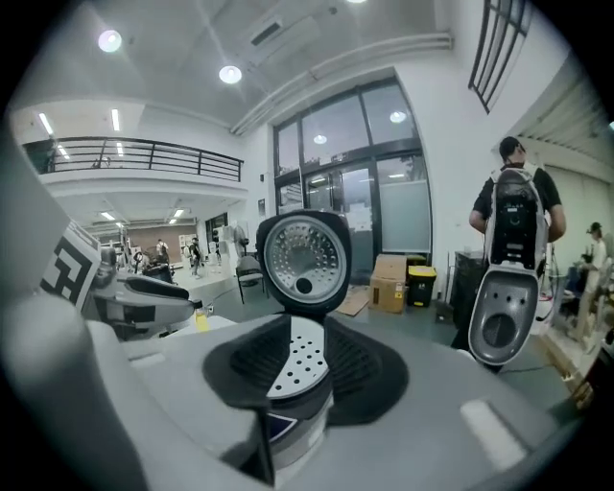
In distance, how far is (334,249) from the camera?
32.7cm

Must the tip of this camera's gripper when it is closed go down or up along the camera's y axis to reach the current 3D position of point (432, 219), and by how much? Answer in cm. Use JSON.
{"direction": "up", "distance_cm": 50.9}

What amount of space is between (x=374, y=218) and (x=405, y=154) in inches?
51.34

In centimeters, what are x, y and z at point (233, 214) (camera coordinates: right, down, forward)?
(-251.9, -109.3, 451.9)

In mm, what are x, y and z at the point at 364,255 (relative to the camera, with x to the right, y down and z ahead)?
(1093, 175, 2724)

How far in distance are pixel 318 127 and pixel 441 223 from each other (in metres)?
3.223

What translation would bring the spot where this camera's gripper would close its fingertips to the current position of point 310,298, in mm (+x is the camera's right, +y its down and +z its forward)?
(13, 87, 269)

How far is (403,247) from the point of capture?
91.34 inches

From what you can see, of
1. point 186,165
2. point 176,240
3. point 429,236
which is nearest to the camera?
point 429,236

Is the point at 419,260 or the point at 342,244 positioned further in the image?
the point at 419,260

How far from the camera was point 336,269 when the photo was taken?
0.335 metres

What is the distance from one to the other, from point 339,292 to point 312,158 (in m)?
3.442

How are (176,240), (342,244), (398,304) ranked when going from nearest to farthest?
(342,244)
(398,304)
(176,240)

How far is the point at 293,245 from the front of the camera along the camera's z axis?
37.0cm

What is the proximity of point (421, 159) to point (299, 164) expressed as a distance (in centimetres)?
256.3

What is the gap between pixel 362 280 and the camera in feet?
9.233

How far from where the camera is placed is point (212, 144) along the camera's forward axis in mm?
3164

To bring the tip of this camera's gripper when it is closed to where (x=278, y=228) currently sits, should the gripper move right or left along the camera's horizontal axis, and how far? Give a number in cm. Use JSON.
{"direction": "left", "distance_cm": 7.0}

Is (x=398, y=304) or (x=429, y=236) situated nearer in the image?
(x=398, y=304)

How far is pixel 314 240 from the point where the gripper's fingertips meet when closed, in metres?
0.247

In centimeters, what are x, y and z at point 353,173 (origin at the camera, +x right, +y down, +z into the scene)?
(89.1, -144.8, 260.0)

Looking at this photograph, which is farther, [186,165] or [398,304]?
[186,165]

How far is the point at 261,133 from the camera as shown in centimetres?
341.4

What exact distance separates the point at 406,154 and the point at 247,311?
3.755 m

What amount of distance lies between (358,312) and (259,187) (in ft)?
12.131

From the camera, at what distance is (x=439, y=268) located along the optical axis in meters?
1.776

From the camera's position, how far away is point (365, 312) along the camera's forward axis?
1.852 meters
